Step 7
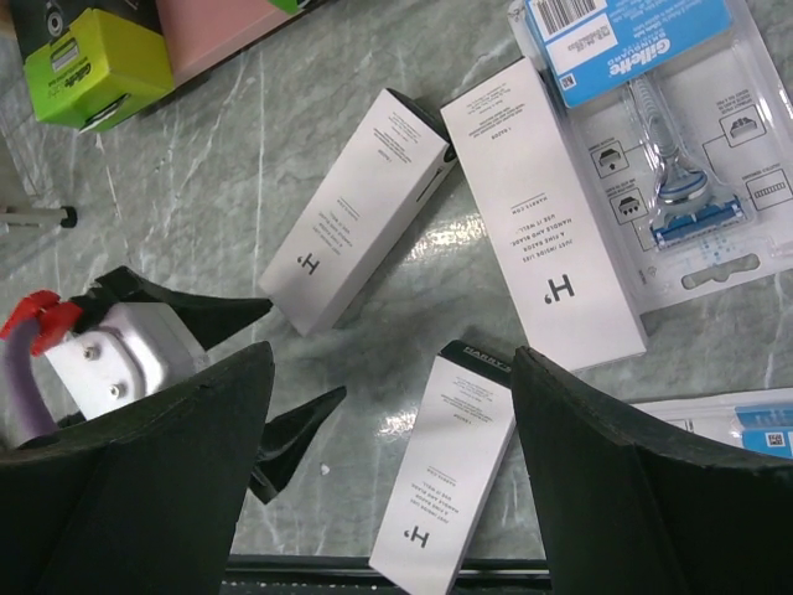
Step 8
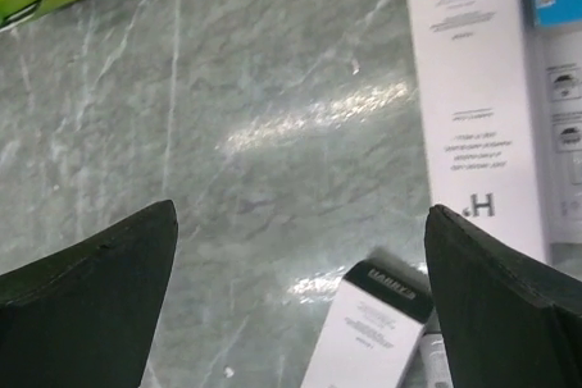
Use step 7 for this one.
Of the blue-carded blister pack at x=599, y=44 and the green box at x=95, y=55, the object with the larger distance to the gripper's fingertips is the green box.
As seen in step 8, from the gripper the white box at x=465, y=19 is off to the right.
